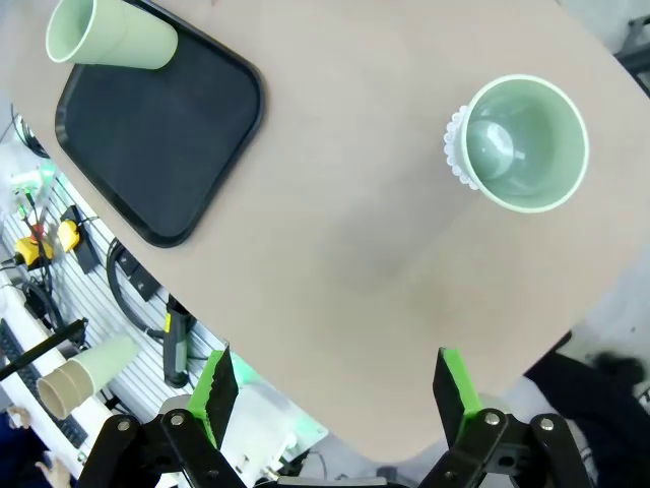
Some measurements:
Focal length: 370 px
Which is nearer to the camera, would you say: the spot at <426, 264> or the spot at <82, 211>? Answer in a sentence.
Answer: Between the spot at <426, 264> and the spot at <82, 211>, the one more in the foreground is the spot at <426, 264>.
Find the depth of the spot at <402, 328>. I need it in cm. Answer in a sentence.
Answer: Seen from the camera, the spot at <402, 328> lies at a depth of 41.1 cm.
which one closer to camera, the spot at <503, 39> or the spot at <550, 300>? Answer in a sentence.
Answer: Depth-wise, of the spot at <503, 39> and the spot at <550, 300>, the nearer is the spot at <503, 39>.
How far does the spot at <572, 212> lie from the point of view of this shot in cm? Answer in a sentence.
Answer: From where the picture was taken, the spot at <572, 212> is about 33.1 cm away.
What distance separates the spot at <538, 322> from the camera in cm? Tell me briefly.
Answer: The spot at <538, 322> sits 36.9 cm from the camera.
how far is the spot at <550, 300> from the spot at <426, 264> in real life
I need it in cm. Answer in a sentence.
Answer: Going straight from the spot at <426, 264> to the spot at <550, 300> covers 15.6 cm.
